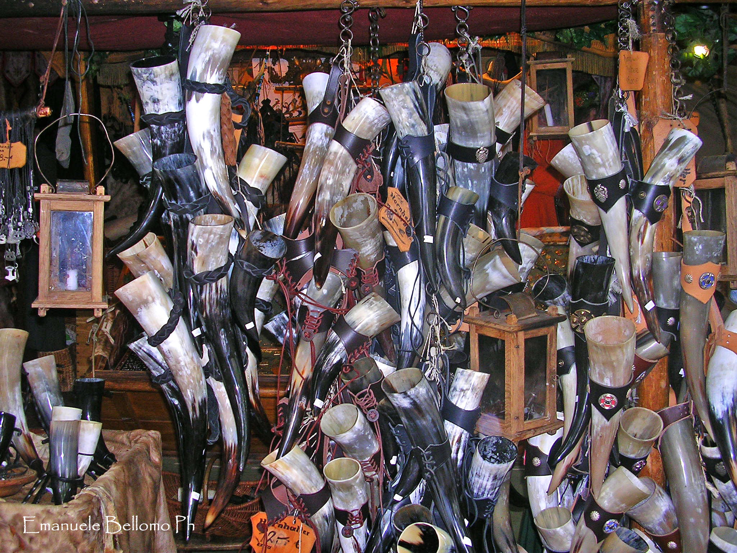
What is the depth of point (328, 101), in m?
1.730
